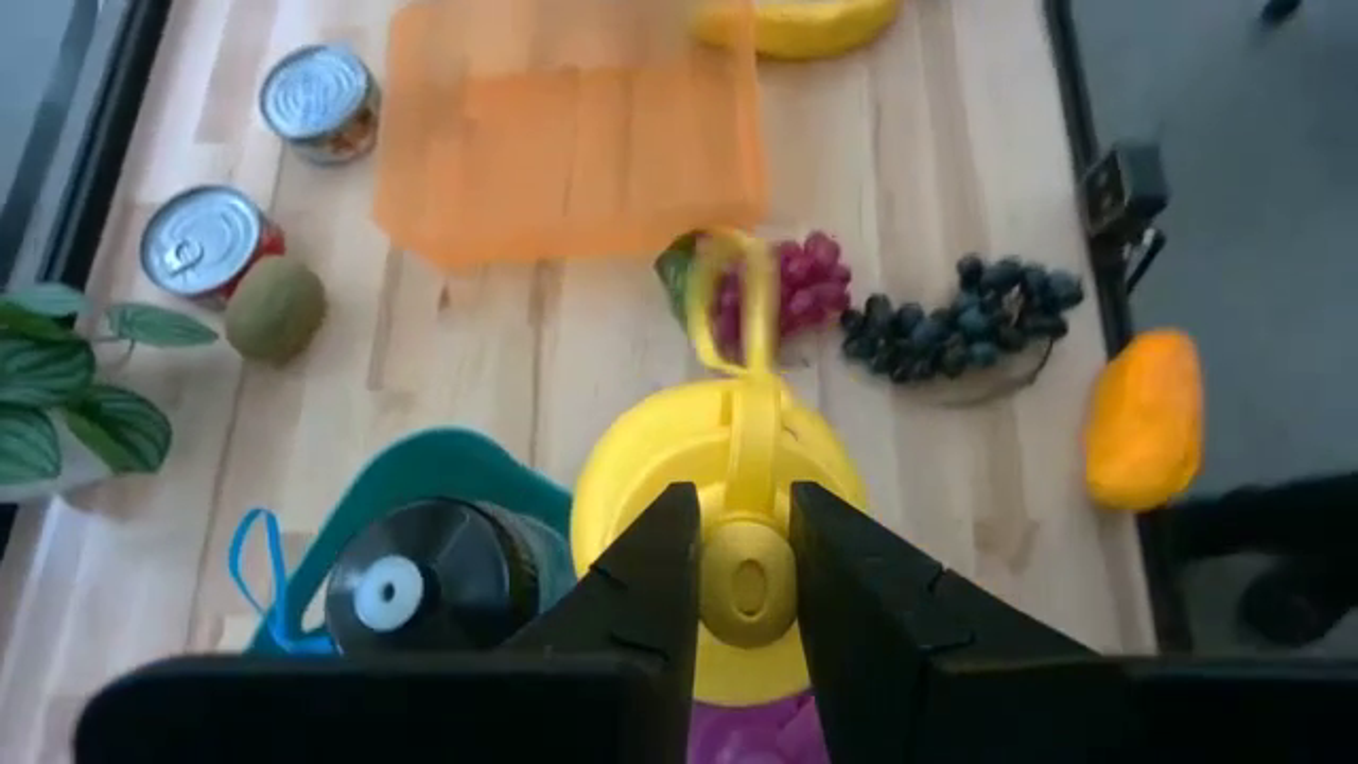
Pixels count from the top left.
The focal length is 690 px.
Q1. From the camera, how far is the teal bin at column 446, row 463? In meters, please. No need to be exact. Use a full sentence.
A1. The estimated depth of the teal bin at column 446, row 463 from the camera is 0.34 meters.

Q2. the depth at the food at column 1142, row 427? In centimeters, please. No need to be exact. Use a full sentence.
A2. The distance between the lens and the food at column 1142, row 427 is 38 centimeters.

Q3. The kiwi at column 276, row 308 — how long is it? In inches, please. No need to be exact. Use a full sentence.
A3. The span of the kiwi at column 276, row 308 along its longest direction is 3 inches.

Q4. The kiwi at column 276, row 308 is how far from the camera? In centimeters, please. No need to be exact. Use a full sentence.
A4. From the viewpoint of this photo, the kiwi at column 276, row 308 is 45 centimeters away.

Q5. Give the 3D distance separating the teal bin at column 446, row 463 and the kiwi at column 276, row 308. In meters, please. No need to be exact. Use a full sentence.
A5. The straight-line distance between the teal bin at column 446, row 463 and the kiwi at column 276, row 308 is 0.21 meters.

